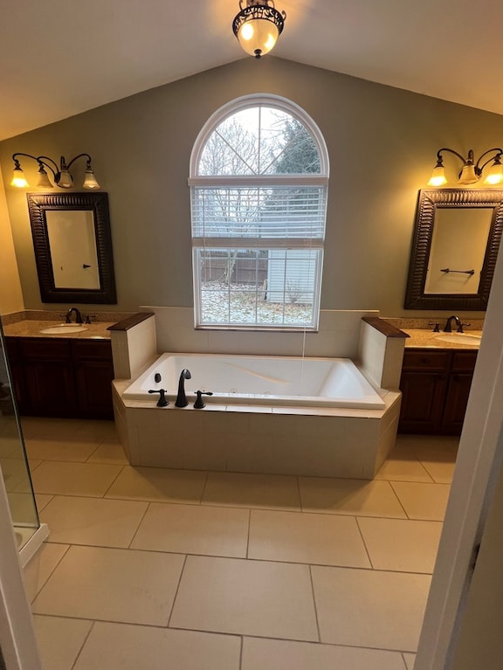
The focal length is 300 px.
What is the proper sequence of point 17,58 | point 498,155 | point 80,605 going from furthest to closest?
point 498,155 > point 17,58 > point 80,605

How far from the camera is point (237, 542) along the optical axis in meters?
1.58

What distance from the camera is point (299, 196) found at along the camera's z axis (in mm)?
2643

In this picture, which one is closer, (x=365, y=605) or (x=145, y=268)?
(x=365, y=605)

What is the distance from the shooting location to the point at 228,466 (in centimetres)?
208

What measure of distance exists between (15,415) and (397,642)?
6.50 ft

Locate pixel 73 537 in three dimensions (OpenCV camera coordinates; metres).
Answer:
(-0.94, 1.06, 1.58)

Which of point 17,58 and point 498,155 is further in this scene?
point 498,155

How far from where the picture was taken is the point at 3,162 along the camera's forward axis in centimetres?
262

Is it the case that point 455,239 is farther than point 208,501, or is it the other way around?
point 455,239

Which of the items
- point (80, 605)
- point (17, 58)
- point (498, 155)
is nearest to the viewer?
point (80, 605)

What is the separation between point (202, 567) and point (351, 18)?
312 centimetres

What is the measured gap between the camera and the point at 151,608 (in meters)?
1.28

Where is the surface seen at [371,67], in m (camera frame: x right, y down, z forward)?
(0.88, -1.97, 2.20)

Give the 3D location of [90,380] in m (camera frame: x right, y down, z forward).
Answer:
(-1.39, 0.39, 2.56)

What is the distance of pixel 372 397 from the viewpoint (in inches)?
83.3

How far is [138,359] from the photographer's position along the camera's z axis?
2576 millimetres

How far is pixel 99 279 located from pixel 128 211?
0.70 m

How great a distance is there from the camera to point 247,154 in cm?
260

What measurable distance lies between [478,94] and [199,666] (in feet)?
12.0

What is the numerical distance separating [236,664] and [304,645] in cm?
27

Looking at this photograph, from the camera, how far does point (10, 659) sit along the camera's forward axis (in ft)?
1.96

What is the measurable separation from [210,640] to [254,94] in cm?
338
